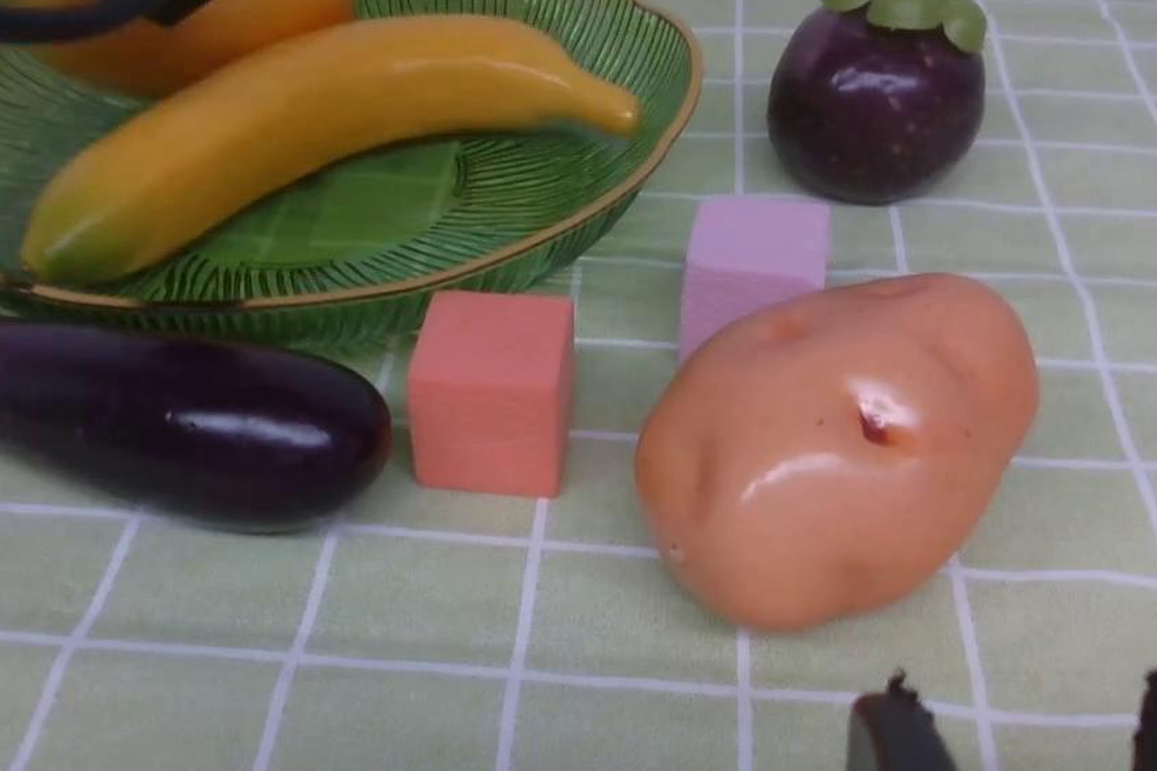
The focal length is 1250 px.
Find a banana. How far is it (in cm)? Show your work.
Location: (366, 84)
Edge pixels: (35, 205), (568, 55)
Apparent span = sqrt((568 - 35)^2 + (205 - 55)^2) = 554 px
Physical span: about 15.9 cm
Depth = focal length * physical span / apparent span = 1250 * 15.9 / 554 = 35.9 cm
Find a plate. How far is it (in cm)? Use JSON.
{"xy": [464, 213], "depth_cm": 37.5}
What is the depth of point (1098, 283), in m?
0.350
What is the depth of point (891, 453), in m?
0.227
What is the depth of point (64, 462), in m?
0.279
